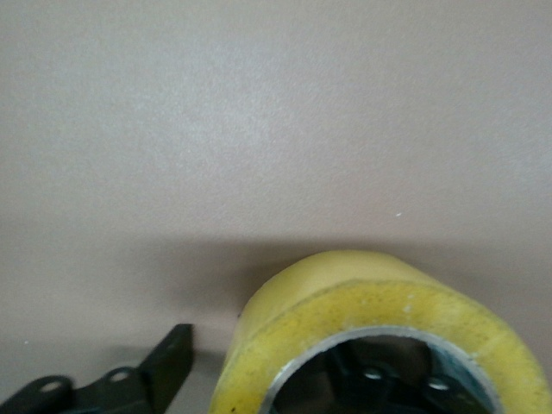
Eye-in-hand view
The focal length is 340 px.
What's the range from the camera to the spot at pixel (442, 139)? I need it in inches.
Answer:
The camera is 5.6 in from the spot at pixel (442, 139).
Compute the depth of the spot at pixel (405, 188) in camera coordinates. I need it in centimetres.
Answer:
About 14.3 cm.
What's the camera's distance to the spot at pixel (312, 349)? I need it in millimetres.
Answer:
It's roughly 99 mm from the lens.
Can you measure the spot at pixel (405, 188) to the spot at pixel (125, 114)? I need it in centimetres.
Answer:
Straight line: 12.3 cm.
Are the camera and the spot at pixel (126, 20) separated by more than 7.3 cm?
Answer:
yep
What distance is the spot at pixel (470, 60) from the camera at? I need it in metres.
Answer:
0.140 m, roughly.
